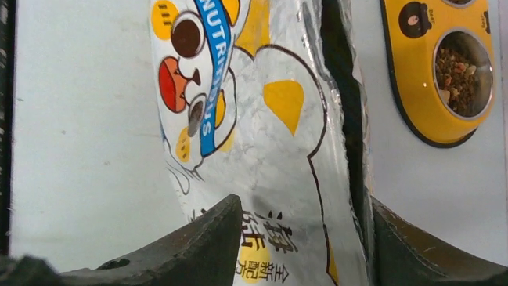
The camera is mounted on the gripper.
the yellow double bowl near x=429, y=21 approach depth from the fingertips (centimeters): 36.9
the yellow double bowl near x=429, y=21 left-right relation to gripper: right
